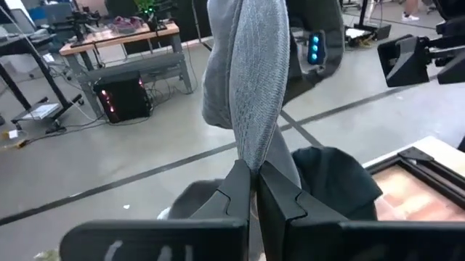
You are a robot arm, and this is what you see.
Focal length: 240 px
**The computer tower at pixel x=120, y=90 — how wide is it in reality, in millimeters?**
Approximately 514 millimeters.

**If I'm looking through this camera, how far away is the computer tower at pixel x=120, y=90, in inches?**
101.3 inches from the camera.

